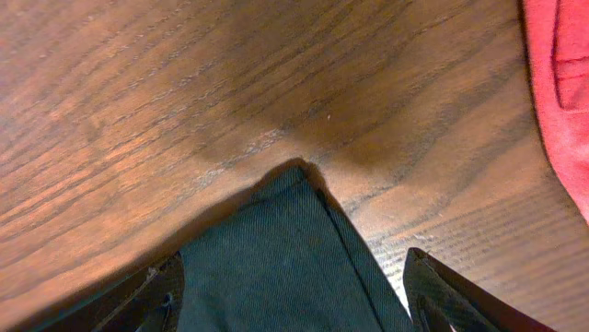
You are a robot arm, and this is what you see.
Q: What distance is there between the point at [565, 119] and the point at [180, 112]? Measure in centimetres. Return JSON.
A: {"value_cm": 14.9}
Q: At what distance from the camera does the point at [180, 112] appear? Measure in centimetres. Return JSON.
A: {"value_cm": 12.9}
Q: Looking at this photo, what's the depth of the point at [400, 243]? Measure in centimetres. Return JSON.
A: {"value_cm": 12.9}
